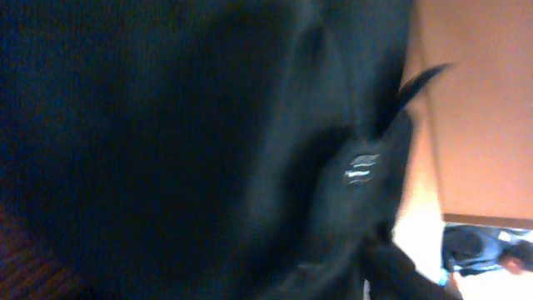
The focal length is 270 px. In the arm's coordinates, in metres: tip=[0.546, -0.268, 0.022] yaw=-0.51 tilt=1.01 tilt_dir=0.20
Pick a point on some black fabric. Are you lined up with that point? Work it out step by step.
Black fabric: pixel (193, 109)
Where the gripper would land if it went straight down: (234, 240)
Error right in the picture ~ -0.017 m
Error up in the picture ~ 0.050 m
Picture right, in the arm's axes = (cos(yaw), sin(yaw)) = (cos(-0.51), sin(-0.51)) = (0.873, -0.488)
Picture up, in the arm's axes = (-sin(yaw), cos(yaw)) = (0.488, 0.873)
Move = error right * picture right + error up * picture up = -0.017 * (0.873, -0.488) + 0.050 * (0.488, 0.873) = (0.010, 0.052) m
Goal = tip + move = (0.546, -0.268) + (0.010, 0.052) = (0.556, -0.216) m
Length of the move = sqrt(0.010**2 + 0.052**2) = 0.053 m
Lined up (within 0.02 m)? 0.053 >= 0.02, so no
